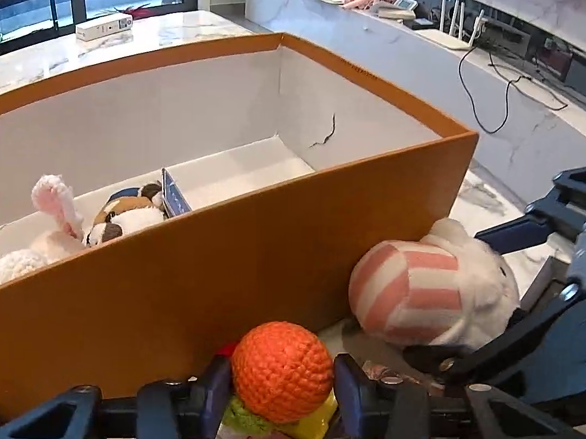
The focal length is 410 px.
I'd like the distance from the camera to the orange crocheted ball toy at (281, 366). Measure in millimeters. 145 millimeters
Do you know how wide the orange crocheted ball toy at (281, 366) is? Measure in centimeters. 3.8 centimeters
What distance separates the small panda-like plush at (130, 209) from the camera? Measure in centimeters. 22.4 centimeters
